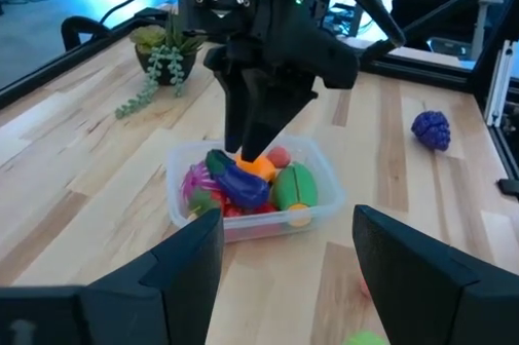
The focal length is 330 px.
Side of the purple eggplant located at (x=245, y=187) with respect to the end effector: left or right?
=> I'm going with left.
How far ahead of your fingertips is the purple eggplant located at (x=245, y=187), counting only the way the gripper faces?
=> About 20.0 cm.
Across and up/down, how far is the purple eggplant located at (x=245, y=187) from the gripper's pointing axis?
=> Shift 2.1 cm left and 7.7 cm down.
